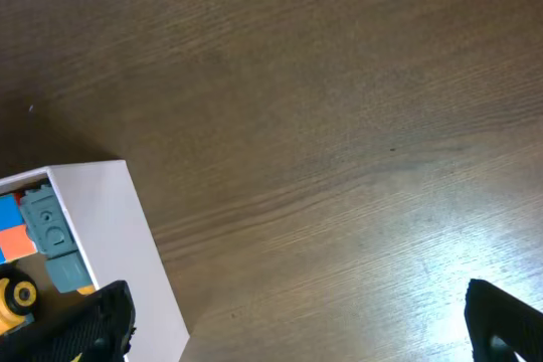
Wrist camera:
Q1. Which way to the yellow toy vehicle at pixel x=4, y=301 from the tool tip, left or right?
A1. The yellow toy vehicle at pixel x=4, y=301? left.

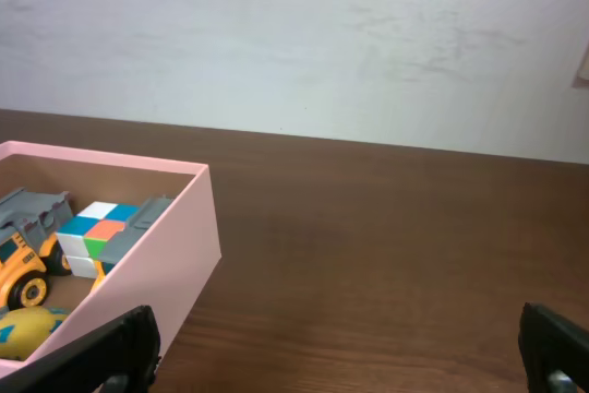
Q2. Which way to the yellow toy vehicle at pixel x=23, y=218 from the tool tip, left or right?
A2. The yellow toy vehicle at pixel x=23, y=218? left.

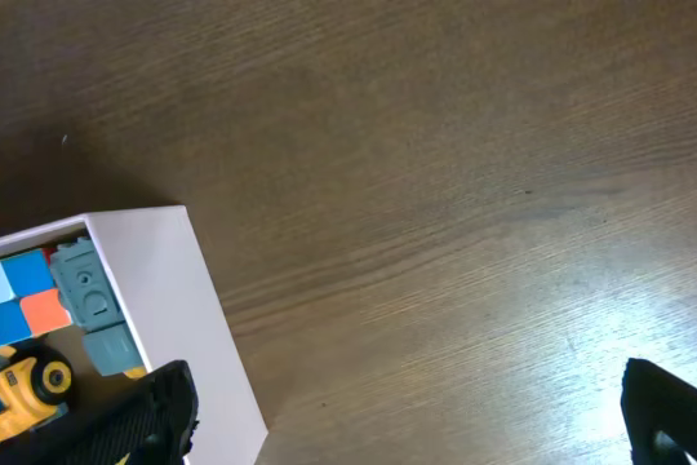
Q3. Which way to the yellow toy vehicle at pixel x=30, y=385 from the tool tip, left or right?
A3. The yellow toy vehicle at pixel x=30, y=385? left.

